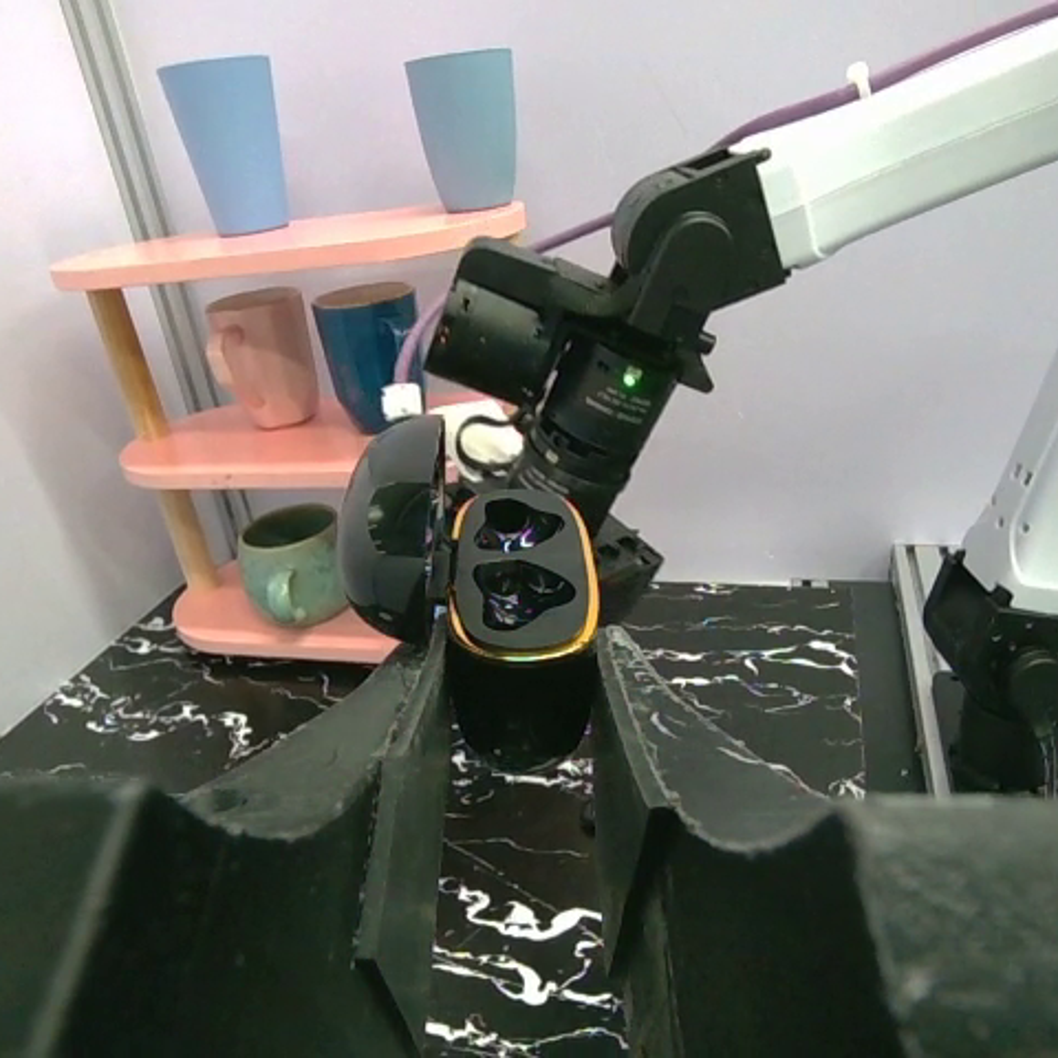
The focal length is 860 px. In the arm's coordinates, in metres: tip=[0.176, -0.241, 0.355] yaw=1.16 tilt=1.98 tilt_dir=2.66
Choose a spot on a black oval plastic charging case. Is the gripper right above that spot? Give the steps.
Black oval plastic charging case: at (523, 578)
Going straight down, the gripper lands at: (518, 648)
Gap right in the image ≈ 0.004 m
Gap up in the image ≈ -0.009 m (measured in the arm's xy plane; from this camera angle, the point appears above the landing spot)
Image right, in the arm's axes = (cos(yaw), sin(yaw)) = (cos(1.16), sin(1.16)) = (0.399, 0.917)
Image up, in the arm's axes = (-sin(yaw), cos(yaw)) = (-0.917, 0.399)
Move = gap right × image right + gap up × image up = 0.004 × (0.399, 0.917) + (-0.009) × (-0.917, 0.399) = (0.010, 0.000) m
Goal = tip + move = (0.176, -0.241) + (0.010, 0.000) = (0.186, -0.241) m
Length of the move = √(0.010² + 0.000²) = 0.010 m
Lined up (within 0.02 m)? 0.010 < 0.02, so yes
